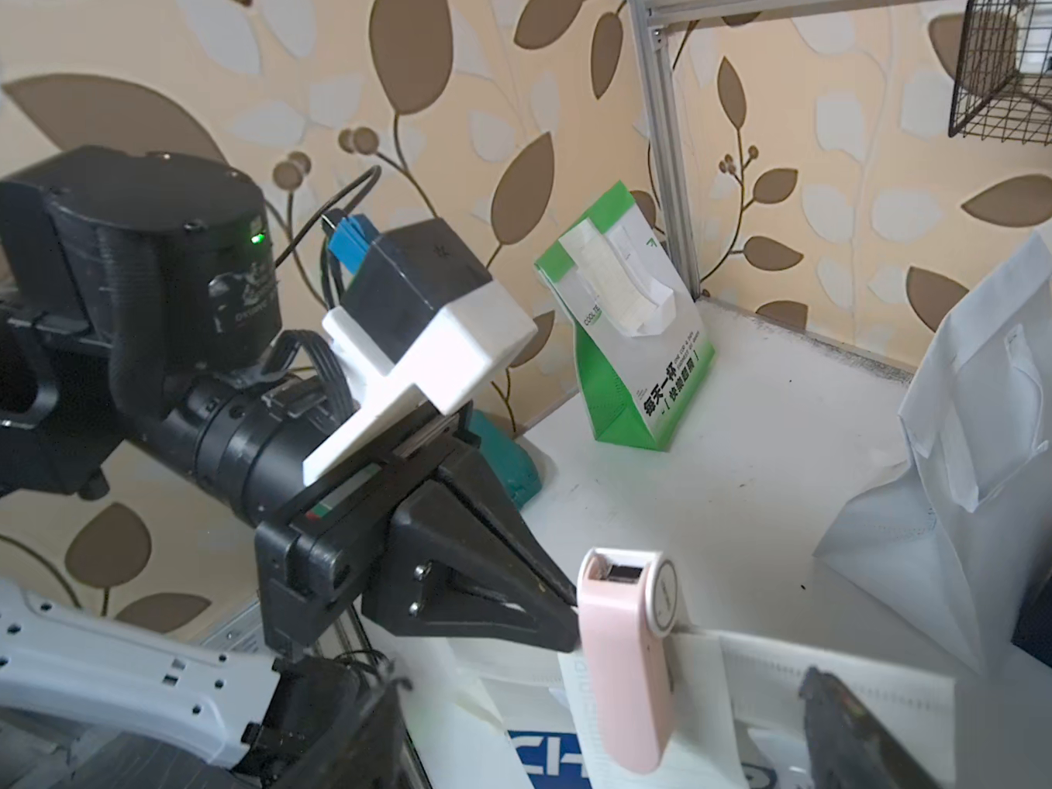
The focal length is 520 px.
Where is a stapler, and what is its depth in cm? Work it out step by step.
Pixel: (623, 662)
Endpoints: (586, 661), (667, 661)
Apparent size = 667 - 586 = 81 px
Real size ≈ 2.9 cm
Distance from the camera = focal length × real size / apparent size = 520 × 2.9 / 81 = 18.6 cm
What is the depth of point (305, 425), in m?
0.215
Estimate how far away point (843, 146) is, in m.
0.630
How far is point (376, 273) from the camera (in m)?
0.159
